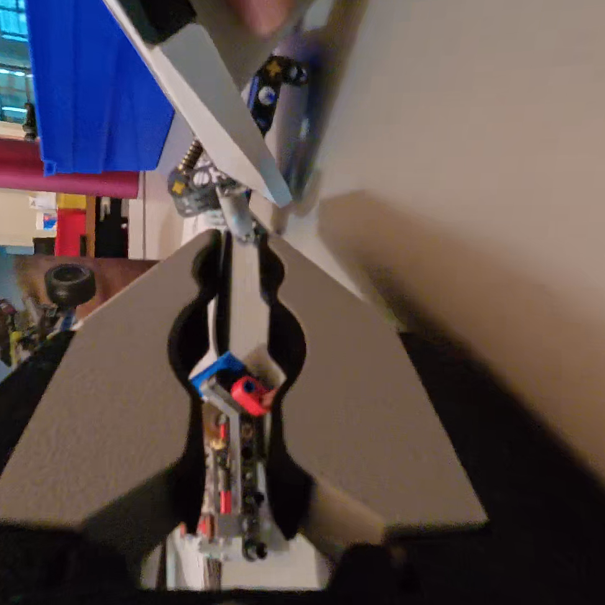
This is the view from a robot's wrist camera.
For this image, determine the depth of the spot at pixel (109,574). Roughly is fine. 56 millimeters
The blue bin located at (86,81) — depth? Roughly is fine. 324 millimeters
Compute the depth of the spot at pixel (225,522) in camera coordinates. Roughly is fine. 176 millimeters
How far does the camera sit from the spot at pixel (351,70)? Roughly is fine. 140 millimeters
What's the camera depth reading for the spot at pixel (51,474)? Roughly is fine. 66 millimeters
